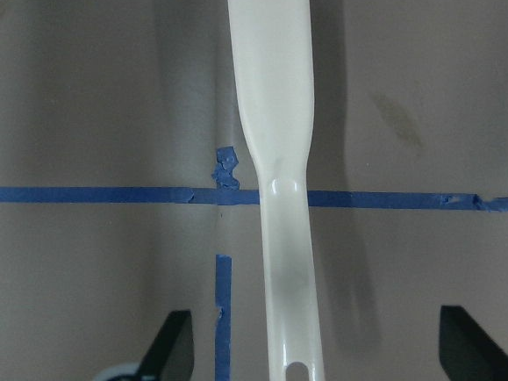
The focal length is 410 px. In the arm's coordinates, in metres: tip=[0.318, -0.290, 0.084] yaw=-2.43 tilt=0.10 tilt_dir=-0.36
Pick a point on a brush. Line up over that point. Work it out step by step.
Brush: at (274, 91)
Spot straight below the gripper: (310, 282)
Error right in the image ≈ -0.016 m
Error up in the image ≈ 0.095 m
Image right, in the arm's axes = (cos(yaw), sin(yaw)) = (cos(-2.43), sin(-2.43)) = (-0.757, -0.653)
Image up, in the arm's axes = (-sin(yaw), cos(yaw)) = (0.653, -0.757)
Move = error right × image right + error up × image up = -0.016 × (-0.757, -0.653) + 0.095 × (0.653, -0.757) = (0.074, -0.061) m
Target = tip + move = (0.318, -0.290) + (0.074, -0.061) = (0.392, -0.351) m
Distance to move = √(0.074² + (-0.061)²) = 0.096 m
Lined up before moving (within 0.02 m)? 0.096 ≥ 0.02, so no
